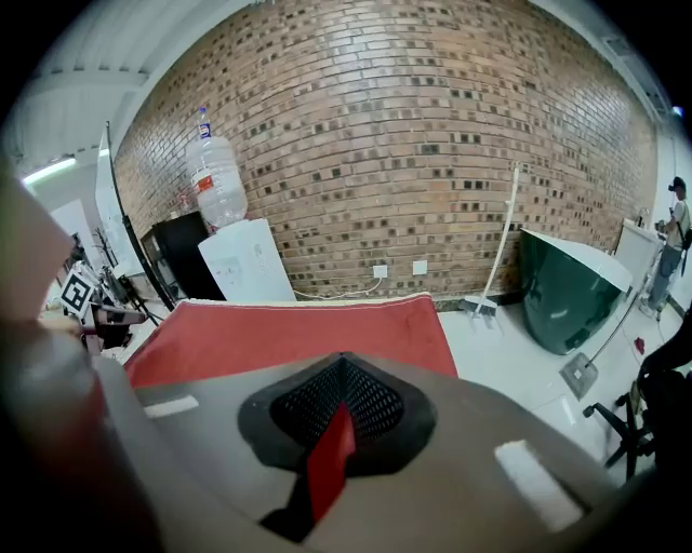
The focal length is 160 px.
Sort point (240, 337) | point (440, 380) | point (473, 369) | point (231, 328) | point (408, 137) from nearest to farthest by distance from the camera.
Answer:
1. point (440, 380)
2. point (240, 337)
3. point (231, 328)
4. point (408, 137)
5. point (473, 369)

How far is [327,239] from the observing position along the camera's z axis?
97.0cm

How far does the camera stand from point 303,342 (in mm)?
211

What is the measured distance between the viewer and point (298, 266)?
1107 millimetres

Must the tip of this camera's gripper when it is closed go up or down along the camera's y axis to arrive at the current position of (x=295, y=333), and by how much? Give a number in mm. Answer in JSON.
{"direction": "down", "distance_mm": 37}

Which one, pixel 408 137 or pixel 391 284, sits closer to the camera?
pixel 408 137

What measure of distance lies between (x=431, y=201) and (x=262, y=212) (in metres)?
0.994

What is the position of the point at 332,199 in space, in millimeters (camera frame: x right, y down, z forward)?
(-62, -400, 843)

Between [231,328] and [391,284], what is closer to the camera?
[231,328]

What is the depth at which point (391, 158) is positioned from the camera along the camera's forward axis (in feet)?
2.254

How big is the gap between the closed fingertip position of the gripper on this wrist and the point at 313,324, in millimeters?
142

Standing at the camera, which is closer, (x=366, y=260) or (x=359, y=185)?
(x=359, y=185)

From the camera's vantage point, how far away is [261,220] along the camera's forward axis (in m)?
0.806

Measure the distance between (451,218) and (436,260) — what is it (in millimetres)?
268

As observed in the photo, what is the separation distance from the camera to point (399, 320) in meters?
0.214

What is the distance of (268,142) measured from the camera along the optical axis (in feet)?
2.322

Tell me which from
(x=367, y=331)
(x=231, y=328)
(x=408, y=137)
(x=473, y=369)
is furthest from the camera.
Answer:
(x=473, y=369)

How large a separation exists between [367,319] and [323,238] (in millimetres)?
807

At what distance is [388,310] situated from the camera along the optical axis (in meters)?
0.235

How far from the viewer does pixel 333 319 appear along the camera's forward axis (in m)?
0.244

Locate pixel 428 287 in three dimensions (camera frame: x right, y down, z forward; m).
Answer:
(0.575, 0.102, 1.034)

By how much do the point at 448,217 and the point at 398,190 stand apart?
31.7 cm

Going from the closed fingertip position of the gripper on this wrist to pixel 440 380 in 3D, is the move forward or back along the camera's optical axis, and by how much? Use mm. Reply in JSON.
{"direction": "back", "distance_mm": 38}

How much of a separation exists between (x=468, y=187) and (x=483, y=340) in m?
0.924

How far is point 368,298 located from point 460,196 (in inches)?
33.96

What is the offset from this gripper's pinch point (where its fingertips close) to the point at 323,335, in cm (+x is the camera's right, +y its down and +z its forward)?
(-2.1, 3.4, 11.2)

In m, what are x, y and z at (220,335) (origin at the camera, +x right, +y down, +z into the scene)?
(-0.223, 0.113, 0.243)
